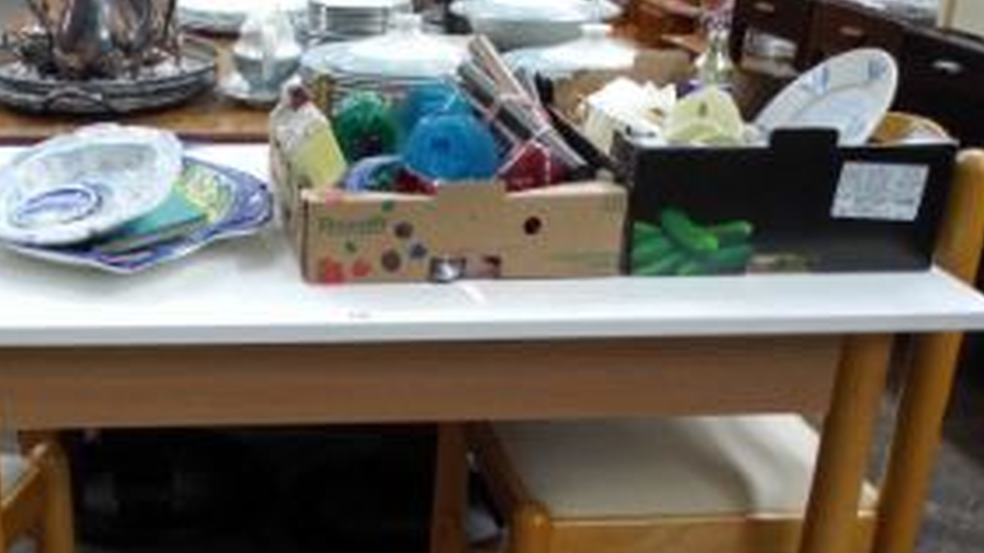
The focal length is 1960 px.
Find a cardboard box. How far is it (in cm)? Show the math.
Location: (779, 194)
Endpoints: (572, 138), (940, 211)
Apparent size = √((940 - 572)² + (211 - 138)²) = 375 px
True size ≈ 39.7 cm
Depth = focal length × true size / apparent size = 1960 × 39.7 / 375 = 207.5 cm
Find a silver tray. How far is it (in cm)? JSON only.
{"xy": [96, 96], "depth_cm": 263.8}
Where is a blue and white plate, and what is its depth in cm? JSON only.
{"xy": [113, 260], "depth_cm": 206.3}
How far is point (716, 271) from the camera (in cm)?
210.5
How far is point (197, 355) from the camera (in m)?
2.036
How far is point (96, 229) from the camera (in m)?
2.068
